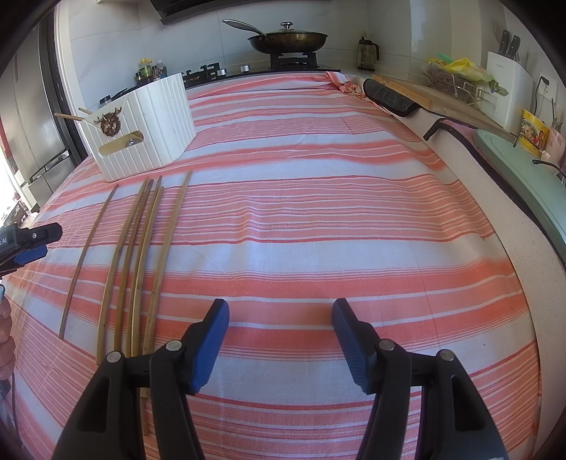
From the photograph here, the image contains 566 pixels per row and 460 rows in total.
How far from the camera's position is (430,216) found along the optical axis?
161mm

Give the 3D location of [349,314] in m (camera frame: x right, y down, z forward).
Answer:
(0.034, 0.033, 0.097)

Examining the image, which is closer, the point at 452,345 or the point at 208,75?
the point at 452,345

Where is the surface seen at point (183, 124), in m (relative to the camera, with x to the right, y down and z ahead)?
(-0.149, -0.186, 0.276)

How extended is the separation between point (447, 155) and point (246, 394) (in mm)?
305

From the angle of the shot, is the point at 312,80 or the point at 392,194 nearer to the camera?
the point at 392,194

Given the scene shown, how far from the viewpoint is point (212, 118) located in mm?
380

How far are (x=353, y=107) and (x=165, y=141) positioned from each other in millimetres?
355

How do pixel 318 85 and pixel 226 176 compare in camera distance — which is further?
pixel 318 85

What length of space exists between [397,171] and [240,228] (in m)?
0.176

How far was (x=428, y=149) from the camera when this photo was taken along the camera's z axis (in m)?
0.229

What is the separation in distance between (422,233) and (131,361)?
0.204m

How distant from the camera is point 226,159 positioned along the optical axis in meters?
0.246

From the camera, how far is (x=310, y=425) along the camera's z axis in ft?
0.259

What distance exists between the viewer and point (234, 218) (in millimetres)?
178

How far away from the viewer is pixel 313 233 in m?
0.160

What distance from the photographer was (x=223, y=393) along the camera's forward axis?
0.093 m
